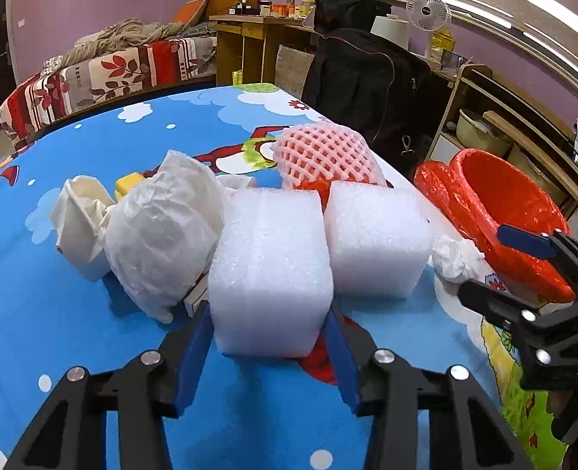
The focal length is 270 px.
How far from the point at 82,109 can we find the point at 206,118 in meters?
1.974

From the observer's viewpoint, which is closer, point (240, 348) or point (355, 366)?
point (355, 366)

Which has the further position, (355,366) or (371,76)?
(371,76)

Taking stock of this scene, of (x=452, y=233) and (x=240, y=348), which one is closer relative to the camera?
(x=240, y=348)

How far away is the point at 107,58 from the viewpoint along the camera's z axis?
1.285 metres

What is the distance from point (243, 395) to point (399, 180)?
10.54 inches

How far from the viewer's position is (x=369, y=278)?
154mm

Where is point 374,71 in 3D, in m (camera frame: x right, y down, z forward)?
(0.267, -0.492, 0.663)

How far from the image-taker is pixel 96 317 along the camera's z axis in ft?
0.443

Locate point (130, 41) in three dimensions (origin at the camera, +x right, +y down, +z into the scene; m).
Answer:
(-1.463, -1.892, 1.693)

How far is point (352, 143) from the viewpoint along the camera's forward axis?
21.6 cm

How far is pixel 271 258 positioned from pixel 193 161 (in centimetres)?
6.0

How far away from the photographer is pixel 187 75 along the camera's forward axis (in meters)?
1.749

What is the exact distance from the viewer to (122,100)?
168.8cm

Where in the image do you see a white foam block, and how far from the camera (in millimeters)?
(269, 273), 108 millimeters

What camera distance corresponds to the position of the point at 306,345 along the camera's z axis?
127mm

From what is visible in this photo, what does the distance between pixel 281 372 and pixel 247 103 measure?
1.256ft

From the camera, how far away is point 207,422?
0.109 m

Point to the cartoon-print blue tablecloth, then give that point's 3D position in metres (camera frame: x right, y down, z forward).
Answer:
(54, 324), at (-0.161, 0.062, 0.122)
